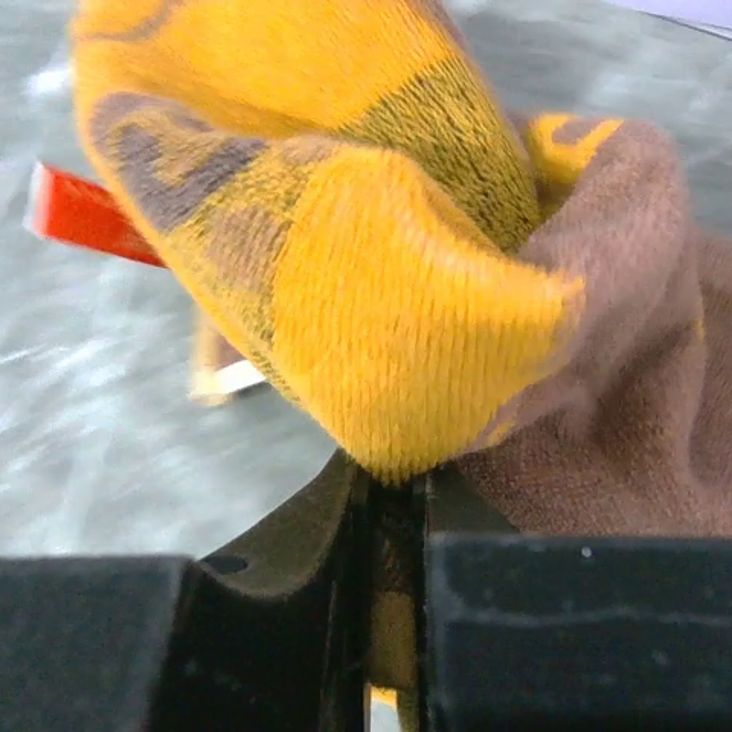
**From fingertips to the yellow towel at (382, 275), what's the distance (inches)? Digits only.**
2.4

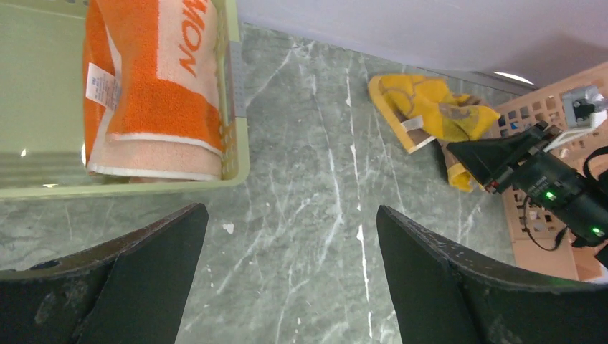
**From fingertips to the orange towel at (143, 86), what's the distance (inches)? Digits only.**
7.1

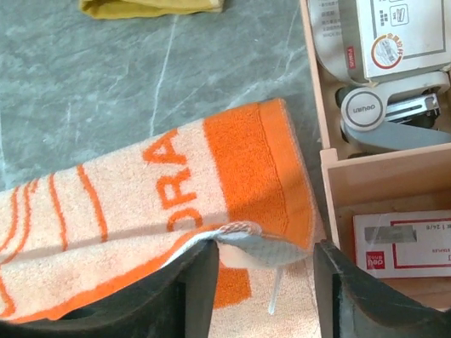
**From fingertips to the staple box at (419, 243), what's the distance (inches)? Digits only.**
3.9

